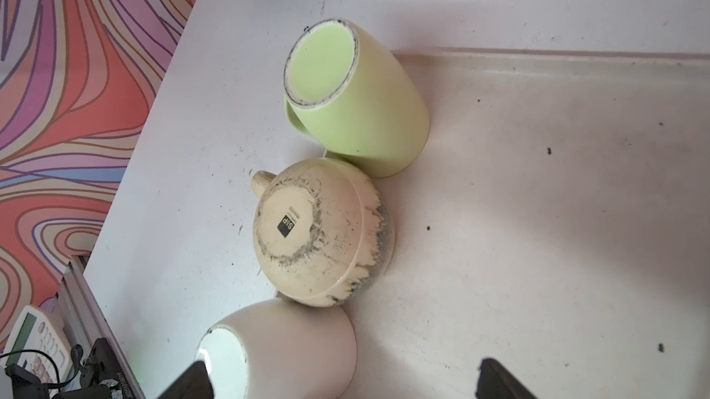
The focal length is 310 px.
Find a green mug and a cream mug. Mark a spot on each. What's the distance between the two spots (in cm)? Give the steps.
Green mug: pixel (355, 104), depth ≈ 19.0 cm
Cream mug: pixel (324, 227), depth ≈ 19.0 cm
Difference across the image ≈ 7.2 cm
Depth difference = 19.0 - 19.0 = 0.0 cm
Straight-line distance = √(difference across the image² + depth difference²) = √(7.2² + 0.0²) = 7.2 cm
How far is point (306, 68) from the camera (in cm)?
20.2
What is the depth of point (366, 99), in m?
0.192
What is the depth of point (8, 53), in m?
0.447
